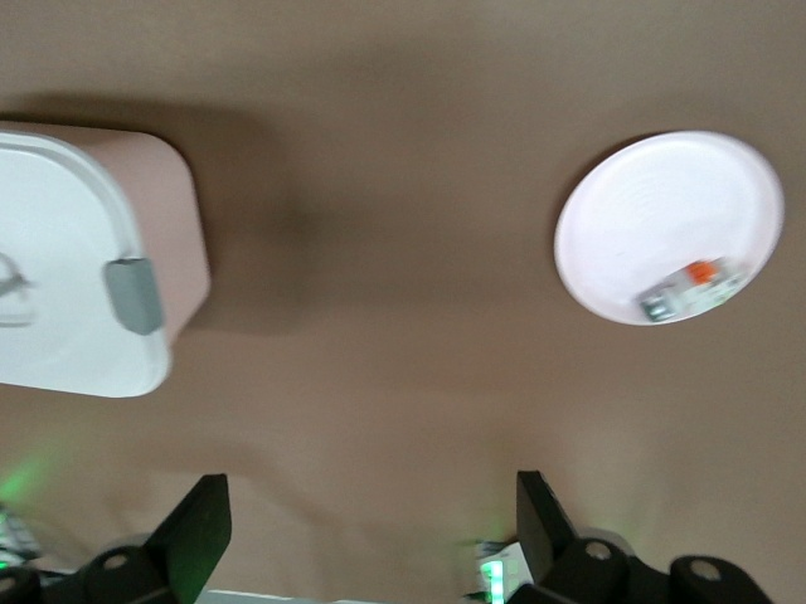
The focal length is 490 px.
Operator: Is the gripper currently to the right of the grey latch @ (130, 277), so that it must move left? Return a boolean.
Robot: True
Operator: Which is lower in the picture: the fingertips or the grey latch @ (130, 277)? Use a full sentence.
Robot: The fingertips are lower in the picture.
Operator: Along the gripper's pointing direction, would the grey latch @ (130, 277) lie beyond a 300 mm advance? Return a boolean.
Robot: False
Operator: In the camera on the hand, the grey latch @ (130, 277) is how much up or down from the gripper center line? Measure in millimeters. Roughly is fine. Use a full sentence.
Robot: In the gripper's frame, the grey latch @ (130, 277) sits relative to its pointing line, up or down, at 56 mm up.
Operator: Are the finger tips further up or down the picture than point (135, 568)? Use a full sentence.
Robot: In the picture, the finger tips appear further up.
